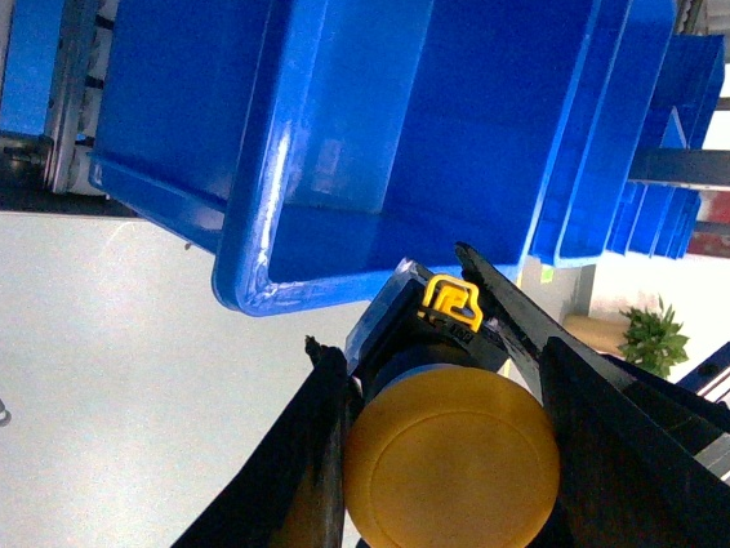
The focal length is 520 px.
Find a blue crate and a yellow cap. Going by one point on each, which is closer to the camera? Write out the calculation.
Blue crate: pixel (337, 103), depth: about 47.4 cm
Yellow cap: pixel (452, 457), depth: about 8.0 cm
Comparison: 8.0 < 47.4
Answer: yellow cap
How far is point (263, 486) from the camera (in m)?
0.06
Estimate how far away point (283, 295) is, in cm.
23.2
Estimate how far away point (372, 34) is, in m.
0.49
